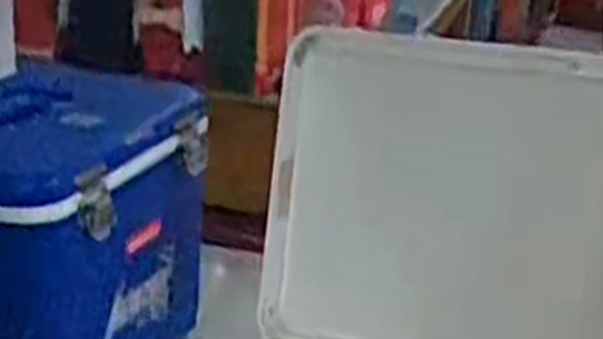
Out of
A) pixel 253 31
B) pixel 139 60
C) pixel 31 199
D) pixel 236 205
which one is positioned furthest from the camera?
pixel 236 205

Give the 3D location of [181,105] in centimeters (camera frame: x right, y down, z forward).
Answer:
(-11.1, -5.9, 112.7)

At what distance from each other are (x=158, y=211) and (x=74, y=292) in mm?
116

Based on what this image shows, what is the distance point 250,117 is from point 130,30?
291mm

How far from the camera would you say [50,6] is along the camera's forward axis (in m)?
2.278

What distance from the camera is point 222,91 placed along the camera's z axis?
2.352 m

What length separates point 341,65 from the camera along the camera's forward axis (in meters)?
1.147

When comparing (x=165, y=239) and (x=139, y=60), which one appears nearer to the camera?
(x=165, y=239)

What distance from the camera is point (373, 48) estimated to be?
112.2cm

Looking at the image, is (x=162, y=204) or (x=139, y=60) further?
(x=139, y=60)

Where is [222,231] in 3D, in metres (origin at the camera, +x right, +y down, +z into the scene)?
(-0.177, 0.141, 2.735)

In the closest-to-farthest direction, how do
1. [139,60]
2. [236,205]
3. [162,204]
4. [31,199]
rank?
[31,199] → [162,204] → [139,60] → [236,205]

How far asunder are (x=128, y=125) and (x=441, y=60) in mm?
304

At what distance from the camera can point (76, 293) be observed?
1.156m

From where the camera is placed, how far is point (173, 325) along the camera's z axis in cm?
120.8

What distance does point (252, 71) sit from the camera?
88.54 inches

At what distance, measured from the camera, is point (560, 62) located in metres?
1.105

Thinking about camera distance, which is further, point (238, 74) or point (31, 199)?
point (238, 74)

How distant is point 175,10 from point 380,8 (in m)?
0.393

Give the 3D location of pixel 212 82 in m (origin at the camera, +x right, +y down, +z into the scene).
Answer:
(-0.171, -0.167, 2.353)

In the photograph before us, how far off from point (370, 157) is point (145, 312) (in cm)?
30.2

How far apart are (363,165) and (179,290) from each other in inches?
10.31

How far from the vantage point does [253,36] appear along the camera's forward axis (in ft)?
6.967
